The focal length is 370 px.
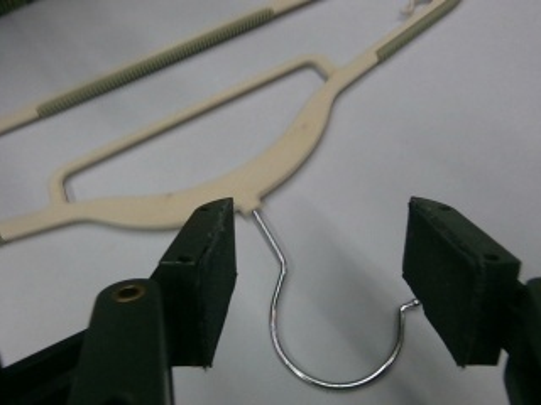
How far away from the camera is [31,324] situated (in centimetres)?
14.6

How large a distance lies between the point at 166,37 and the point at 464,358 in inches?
9.45

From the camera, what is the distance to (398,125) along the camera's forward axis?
0.173 metres

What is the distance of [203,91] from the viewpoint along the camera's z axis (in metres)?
0.205

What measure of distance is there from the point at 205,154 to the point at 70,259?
74 millimetres

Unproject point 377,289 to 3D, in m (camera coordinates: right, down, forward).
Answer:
(0.040, 0.032, 0.133)

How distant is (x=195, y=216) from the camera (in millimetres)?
91

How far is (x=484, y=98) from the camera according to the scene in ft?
0.573

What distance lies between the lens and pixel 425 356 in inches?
4.69

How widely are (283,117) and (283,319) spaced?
10.1 centimetres

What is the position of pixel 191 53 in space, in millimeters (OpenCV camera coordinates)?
(-47, -90, 223)

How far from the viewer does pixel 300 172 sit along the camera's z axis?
0.167 m

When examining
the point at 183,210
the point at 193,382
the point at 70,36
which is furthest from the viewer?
the point at 70,36

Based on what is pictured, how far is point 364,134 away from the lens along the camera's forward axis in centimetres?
17.3

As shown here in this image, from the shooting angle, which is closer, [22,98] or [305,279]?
[305,279]

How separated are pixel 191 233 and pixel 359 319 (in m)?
0.076

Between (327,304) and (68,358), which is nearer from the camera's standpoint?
(68,358)
